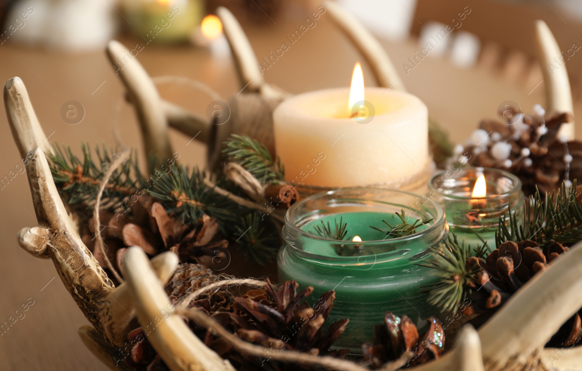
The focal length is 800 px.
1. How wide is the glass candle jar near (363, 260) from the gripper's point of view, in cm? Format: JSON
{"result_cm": 7.4}
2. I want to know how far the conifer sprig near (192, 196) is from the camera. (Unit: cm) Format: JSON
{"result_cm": 42.8}
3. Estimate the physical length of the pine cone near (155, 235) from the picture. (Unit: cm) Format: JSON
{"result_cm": 7.2}
